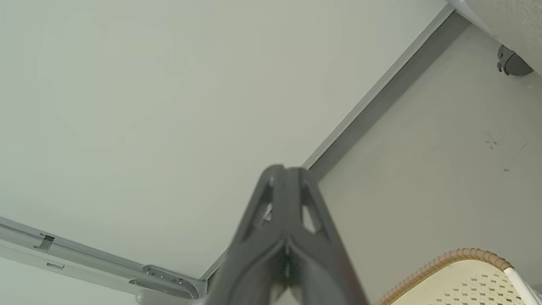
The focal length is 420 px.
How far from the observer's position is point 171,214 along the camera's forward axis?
101.6cm

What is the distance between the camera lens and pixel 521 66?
0.622 meters

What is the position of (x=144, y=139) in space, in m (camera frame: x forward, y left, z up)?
(0.880, 0.266, 0.027)

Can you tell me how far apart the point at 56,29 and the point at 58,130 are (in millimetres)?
221

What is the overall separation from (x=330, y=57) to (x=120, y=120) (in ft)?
1.439

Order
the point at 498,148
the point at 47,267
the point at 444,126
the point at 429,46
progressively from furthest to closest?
the point at 47,267, the point at 429,46, the point at 444,126, the point at 498,148

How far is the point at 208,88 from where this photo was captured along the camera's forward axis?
819mm

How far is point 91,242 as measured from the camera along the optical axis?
105.2cm

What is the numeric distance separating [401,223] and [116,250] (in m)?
0.727

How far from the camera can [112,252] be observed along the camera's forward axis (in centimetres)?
108.2

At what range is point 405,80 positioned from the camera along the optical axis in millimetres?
885

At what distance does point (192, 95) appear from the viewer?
82.6 centimetres

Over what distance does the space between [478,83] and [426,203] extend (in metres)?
0.227

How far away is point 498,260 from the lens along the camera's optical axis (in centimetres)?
39.2

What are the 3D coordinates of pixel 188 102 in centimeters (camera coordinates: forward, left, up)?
(83.5, 16.4, 9.9)

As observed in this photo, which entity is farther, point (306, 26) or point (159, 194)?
point (159, 194)

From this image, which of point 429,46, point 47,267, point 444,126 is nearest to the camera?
point 444,126

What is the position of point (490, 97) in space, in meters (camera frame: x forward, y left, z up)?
(0.677, -0.360, 0.091)

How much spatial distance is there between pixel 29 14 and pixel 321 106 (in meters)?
0.563

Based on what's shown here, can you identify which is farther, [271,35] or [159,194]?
[159,194]

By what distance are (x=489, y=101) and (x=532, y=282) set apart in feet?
0.979

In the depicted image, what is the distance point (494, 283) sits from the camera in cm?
44.8

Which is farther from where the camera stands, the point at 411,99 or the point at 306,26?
the point at 411,99
